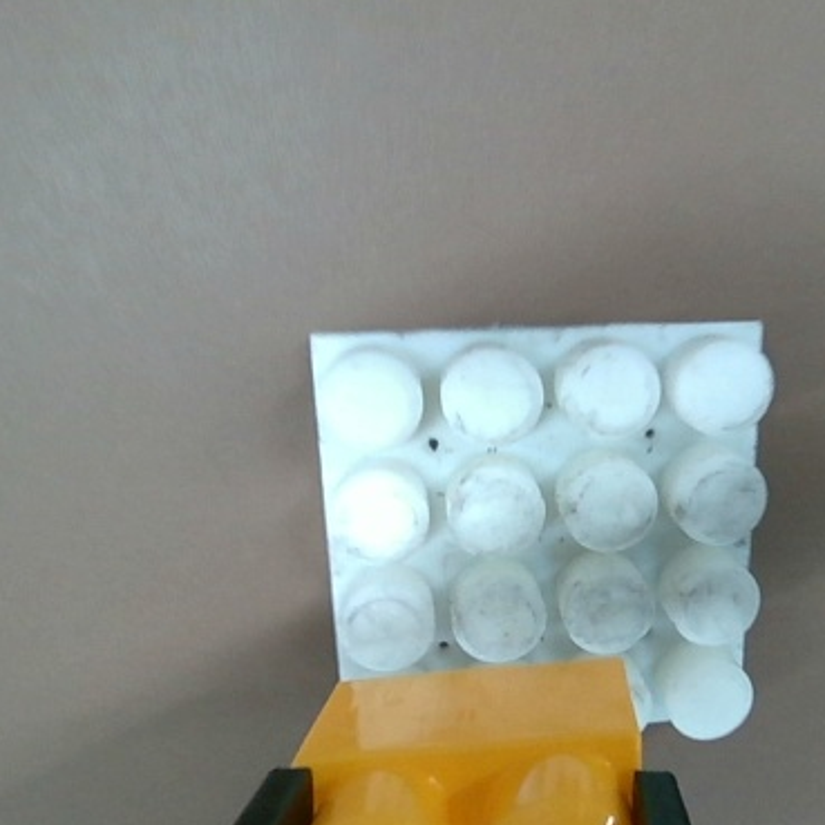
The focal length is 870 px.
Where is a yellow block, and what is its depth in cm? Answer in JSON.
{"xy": [466, 783], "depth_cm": 14.8}
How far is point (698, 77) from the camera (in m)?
0.233
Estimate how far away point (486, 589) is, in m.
0.243
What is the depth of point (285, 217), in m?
0.230
